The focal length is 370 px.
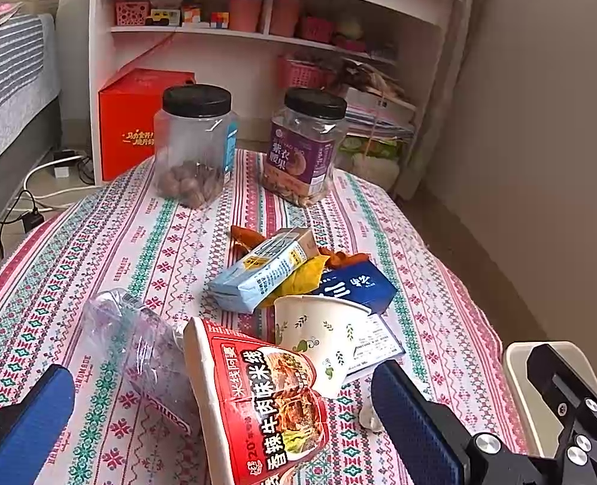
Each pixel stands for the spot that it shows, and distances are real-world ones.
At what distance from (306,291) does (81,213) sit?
341 mm

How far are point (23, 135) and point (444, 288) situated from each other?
3.429 feet

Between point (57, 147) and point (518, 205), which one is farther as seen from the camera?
point (57, 147)

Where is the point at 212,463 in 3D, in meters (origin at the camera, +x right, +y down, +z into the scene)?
(-0.048, 0.139, 0.197)

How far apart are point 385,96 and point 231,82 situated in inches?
22.64

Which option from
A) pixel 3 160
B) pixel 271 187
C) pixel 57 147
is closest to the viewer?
pixel 271 187

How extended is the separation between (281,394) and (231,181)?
0.418 meters

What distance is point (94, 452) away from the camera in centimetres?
21.6

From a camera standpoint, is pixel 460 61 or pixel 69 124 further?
pixel 69 124

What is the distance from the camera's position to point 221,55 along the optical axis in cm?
118.3

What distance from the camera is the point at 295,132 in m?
0.513

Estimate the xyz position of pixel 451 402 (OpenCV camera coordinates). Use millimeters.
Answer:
(171, 163, 345)

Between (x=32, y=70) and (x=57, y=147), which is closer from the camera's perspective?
(x=32, y=70)

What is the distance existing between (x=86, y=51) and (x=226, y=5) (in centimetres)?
50.7

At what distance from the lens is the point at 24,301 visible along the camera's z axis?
0.999 ft

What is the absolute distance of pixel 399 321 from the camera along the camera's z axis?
0.419 m

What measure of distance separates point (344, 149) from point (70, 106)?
3.187 ft

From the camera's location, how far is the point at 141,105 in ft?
2.910

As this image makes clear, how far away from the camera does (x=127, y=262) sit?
392 mm

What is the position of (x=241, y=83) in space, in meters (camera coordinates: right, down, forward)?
(-0.192, -0.594, 1.276)

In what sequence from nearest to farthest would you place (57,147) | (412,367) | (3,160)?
(412,367), (3,160), (57,147)

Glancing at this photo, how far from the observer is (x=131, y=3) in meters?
0.875

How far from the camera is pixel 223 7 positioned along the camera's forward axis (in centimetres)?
101.2
